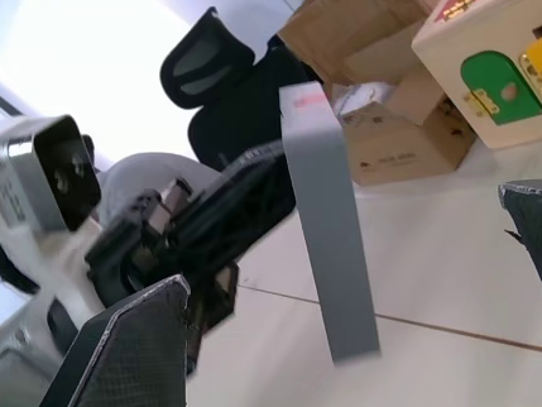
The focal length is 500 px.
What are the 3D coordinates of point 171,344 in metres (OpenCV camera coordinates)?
(-0.019, 0.027, 0.095)

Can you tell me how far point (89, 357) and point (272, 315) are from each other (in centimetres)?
42.1

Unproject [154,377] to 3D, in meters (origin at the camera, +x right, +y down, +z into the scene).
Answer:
(-0.020, 0.030, 0.085)

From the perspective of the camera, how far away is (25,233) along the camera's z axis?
0.572 feet

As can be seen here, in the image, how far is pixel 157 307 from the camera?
0.313ft

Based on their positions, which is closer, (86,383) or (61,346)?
(86,383)

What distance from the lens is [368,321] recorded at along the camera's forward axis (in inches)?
4.65

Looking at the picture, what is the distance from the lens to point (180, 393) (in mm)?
92

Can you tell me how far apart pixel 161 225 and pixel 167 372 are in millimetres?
97

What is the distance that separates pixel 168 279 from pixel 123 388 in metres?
0.034

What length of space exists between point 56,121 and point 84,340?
123 millimetres

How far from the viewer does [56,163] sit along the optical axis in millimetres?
175

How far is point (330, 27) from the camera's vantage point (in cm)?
59.0

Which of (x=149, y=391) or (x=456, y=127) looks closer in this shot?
(x=149, y=391)

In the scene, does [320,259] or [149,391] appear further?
[320,259]

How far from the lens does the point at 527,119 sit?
40.5 cm

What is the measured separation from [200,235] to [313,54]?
19.05 inches

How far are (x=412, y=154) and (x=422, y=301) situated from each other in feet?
0.605

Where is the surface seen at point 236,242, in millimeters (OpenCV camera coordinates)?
(-12, 14, 186)

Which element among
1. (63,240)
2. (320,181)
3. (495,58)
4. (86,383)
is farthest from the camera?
(495,58)

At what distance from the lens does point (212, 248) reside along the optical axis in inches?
7.24

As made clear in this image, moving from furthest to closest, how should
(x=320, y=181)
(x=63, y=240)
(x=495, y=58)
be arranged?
(x=495, y=58), (x=63, y=240), (x=320, y=181)

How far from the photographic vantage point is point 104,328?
81 mm
